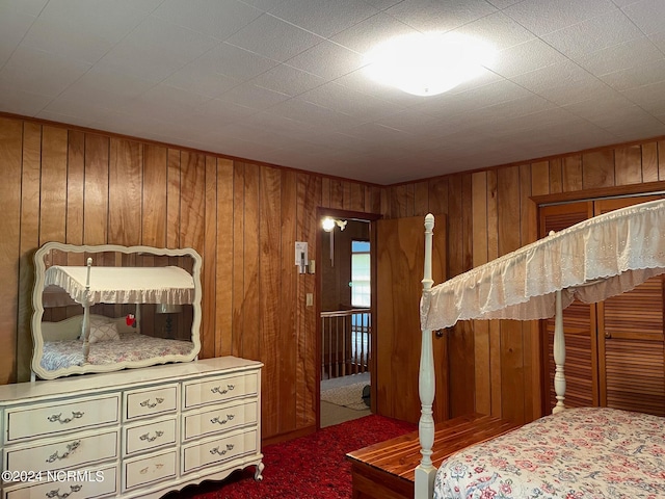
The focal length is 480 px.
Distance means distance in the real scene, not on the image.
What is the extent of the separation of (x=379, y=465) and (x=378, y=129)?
208cm

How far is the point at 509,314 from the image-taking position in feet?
9.59

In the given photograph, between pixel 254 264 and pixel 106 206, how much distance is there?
1280mm

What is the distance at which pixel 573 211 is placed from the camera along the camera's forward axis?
3939mm

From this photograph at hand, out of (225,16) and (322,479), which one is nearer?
(225,16)

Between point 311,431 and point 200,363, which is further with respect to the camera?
point 311,431

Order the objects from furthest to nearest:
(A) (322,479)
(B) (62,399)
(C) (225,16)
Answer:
(A) (322,479), (B) (62,399), (C) (225,16)

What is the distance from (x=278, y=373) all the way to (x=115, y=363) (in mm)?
1460

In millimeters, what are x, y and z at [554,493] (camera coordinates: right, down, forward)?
(824, 905, 1798)

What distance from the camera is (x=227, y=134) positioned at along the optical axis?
342 centimetres

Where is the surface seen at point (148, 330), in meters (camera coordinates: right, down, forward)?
(-1.34, 0.59, 3.52)

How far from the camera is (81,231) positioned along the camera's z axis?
328 cm

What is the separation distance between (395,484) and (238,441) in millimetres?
1378

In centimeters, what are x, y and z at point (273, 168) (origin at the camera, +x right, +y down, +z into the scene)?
(-53, -72, 436)

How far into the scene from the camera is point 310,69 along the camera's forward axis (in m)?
2.32

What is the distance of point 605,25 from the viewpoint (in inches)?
75.0

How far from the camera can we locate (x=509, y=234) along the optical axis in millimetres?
4273

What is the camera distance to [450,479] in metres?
2.09

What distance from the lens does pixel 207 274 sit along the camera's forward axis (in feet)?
12.8

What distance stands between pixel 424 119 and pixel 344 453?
2.72 meters

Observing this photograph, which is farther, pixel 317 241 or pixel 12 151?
pixel 317 241

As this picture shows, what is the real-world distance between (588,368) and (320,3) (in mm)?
3407

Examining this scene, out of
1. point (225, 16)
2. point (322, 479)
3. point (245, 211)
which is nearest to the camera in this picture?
point (225, 16)
